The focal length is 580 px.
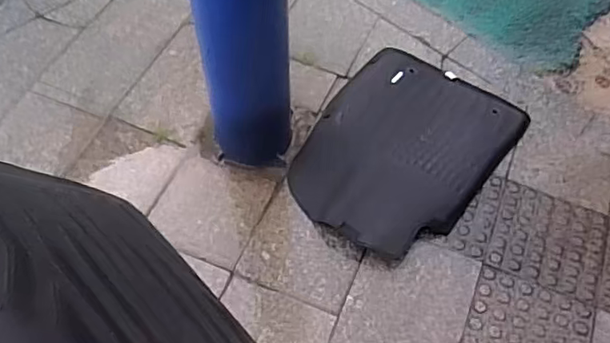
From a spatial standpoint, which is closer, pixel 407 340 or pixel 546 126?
pixel 407 340

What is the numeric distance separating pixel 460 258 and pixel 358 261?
28.0 centimetres

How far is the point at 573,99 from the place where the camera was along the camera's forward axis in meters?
1.941

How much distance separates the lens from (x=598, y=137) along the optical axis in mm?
1809

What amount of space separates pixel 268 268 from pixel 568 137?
1.023 metres

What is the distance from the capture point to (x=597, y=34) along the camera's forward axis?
2.126 meters

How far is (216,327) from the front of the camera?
33.25 inches

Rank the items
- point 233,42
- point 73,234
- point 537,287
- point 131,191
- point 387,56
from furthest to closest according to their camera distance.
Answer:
point 387,56
point 131,191
point 537,287
point 233,42
point 73,234

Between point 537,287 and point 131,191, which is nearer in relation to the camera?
point 537,287

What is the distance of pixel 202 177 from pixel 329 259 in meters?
0.450

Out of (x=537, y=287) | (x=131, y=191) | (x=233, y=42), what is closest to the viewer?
(x=233, y=42)

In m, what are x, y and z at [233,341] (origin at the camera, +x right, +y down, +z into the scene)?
(-0.105, 0.248, 0.844)

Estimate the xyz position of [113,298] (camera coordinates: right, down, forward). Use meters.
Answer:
(-0.237, 0.157, 0.713)

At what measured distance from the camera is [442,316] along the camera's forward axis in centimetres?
147.0

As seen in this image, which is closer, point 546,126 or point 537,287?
point 537,287

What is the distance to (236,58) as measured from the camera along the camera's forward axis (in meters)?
1.355

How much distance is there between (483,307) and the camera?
1479 mm

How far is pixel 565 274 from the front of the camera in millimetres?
1533

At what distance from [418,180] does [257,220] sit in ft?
1.520

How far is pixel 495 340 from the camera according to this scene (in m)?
1.430

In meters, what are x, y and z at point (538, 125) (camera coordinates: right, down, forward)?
(0.737, -0.145, 1.824)

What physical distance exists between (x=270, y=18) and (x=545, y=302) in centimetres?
99.1

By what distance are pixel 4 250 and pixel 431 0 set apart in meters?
1.846
